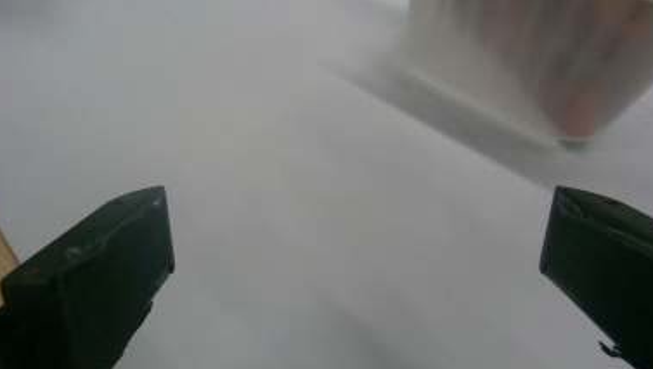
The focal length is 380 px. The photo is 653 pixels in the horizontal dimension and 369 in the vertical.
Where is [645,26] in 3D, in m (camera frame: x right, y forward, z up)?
(0.133, 0.156, 0.066)

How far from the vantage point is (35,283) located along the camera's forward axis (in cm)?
5.3

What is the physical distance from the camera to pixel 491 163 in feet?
0.721

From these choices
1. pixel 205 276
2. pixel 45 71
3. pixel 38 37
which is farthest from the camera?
pixel 38 37

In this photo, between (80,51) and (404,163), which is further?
(80,51)

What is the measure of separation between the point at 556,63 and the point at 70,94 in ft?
0.978

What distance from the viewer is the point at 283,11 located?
0.308 meters

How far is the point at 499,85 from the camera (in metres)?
0.224

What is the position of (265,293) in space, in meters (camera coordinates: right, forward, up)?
(-0.028, 0.175, -0.050)

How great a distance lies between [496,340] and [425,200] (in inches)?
2.93

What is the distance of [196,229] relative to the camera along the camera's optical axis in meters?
0.192

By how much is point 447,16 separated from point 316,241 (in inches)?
5.83

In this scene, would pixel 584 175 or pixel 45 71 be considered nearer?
pixel 584 175

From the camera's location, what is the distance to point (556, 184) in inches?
8.36

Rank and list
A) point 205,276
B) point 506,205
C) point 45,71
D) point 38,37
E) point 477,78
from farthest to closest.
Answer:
point 38,37
point 45,71
point 477,78
point 506,205
point 205,276

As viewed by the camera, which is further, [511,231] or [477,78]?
[477,78]

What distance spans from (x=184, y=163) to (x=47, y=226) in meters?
0.074

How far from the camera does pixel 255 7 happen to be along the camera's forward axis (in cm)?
31.2

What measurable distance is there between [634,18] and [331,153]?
0.495 feet

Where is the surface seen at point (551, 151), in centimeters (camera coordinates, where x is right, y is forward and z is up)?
(13.5, 22.5, 2.0)

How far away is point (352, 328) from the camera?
0.167 metres

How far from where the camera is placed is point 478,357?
162 mm

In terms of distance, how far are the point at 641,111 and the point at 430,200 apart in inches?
6.50
